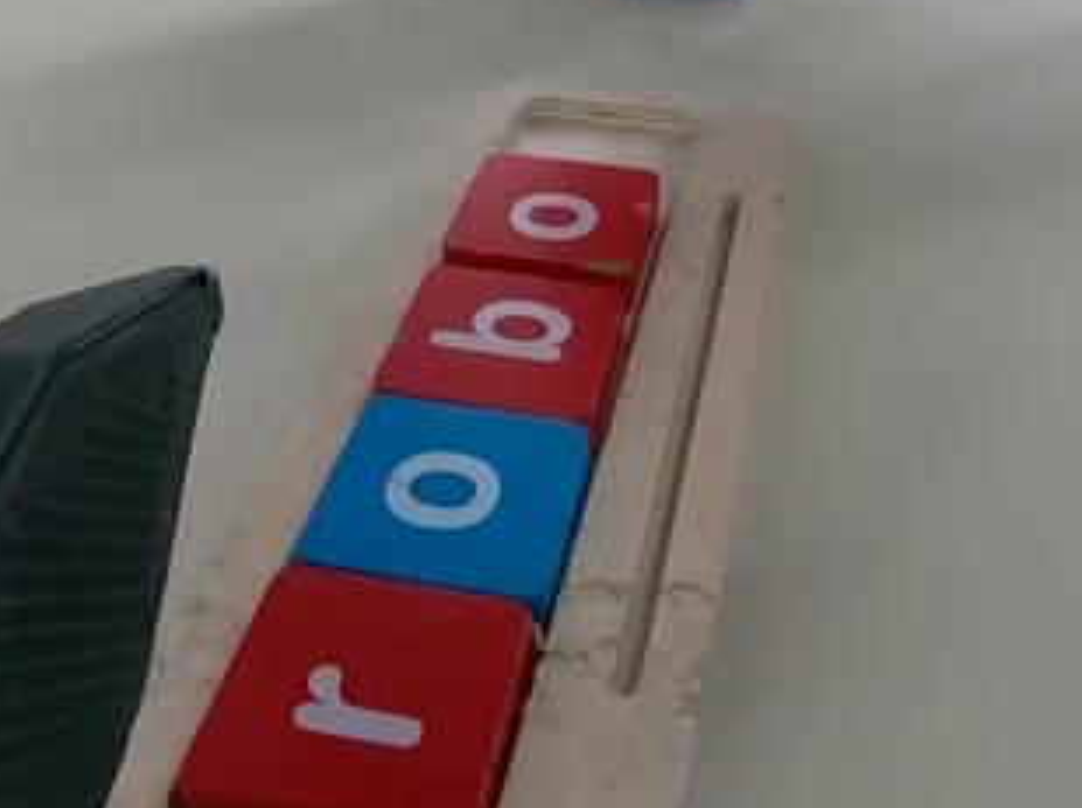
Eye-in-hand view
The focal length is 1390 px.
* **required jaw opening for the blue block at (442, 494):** 31 millimetres
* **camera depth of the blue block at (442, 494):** 165 millimetres
